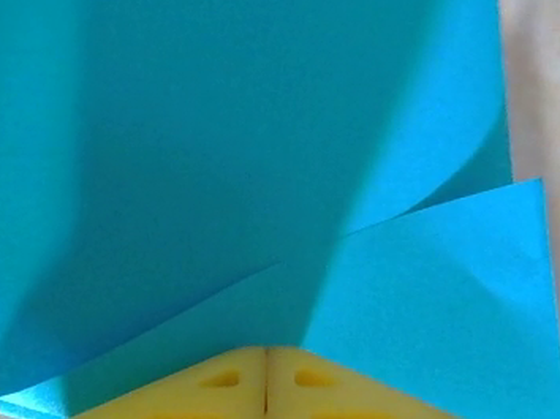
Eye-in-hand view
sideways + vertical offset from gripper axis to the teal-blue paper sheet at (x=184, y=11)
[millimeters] 11 mm left / 52 mm up
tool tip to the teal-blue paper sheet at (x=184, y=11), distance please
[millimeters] 55 mm
